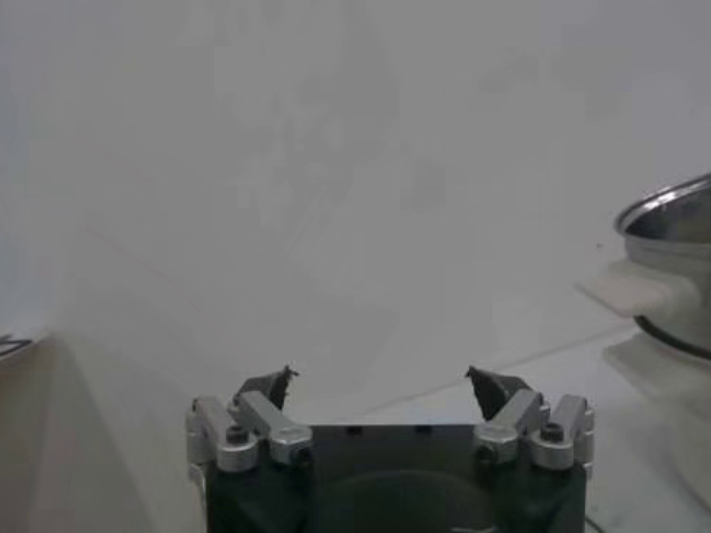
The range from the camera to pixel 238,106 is 59.4 centimeters.
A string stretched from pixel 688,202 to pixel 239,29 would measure 51.5 centimeters.
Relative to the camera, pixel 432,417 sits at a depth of 61.6 centimeters.
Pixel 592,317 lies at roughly 68.1 centimeters from the camera.
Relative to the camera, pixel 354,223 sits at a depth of 63.3 centimeters.
